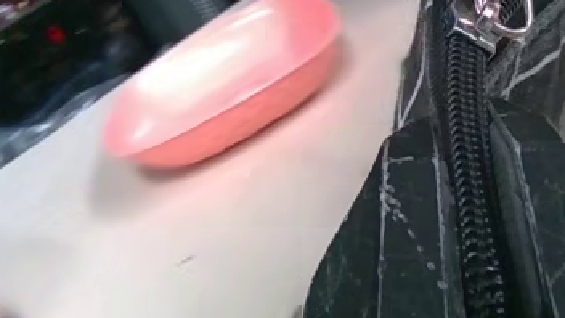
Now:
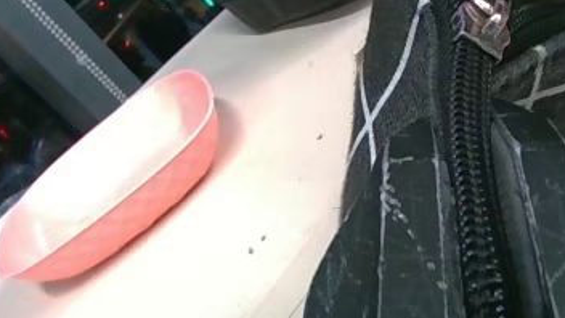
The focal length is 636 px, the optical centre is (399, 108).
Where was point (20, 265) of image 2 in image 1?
[129, 148]
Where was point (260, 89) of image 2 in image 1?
[371, 19]
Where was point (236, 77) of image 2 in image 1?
[349, 5]
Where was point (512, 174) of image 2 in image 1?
on the gripper
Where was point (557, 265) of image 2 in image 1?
on the gripper
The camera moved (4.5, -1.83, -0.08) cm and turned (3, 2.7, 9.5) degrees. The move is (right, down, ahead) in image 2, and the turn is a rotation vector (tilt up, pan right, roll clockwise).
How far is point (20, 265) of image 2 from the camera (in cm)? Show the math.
In image 1: (129, 148)
Lens distortion: small
Corrected for the turn = (129, 148) rotated by (-3, -2.7, -9.5) degrees = (105, 231)
Shift in x = 105 - 20 = 85 px
Pixels from centre = 105 - 399 = -294 px
Depth = (focal length · move right - pixels from centre · move ahead) / shift = (636 · 4.5 - (-294) · (-0.08)) / 85 = (2862 - 23.52) / 85 = 2838.48 / 85 = 33.4 cm
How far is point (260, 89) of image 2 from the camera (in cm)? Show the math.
In image 1: (371, 19)
Lens distortion: small
Corrected for the turn = (371, 19) rotated by (-3, -2.7, -9.5) degrees = (330, 61)
Shift in x = 330 - 260 = 70 px
Pixels from centre = 330 - 399 = -69 px
Depth = (focal length · move right - pixels from centre · move ahead) / shift = (636 · 4.5 - (-69) · (-0.08)) / 70 = (2862 - 5.52) / 70 = 2856.48 / 70 = 40.8 cm
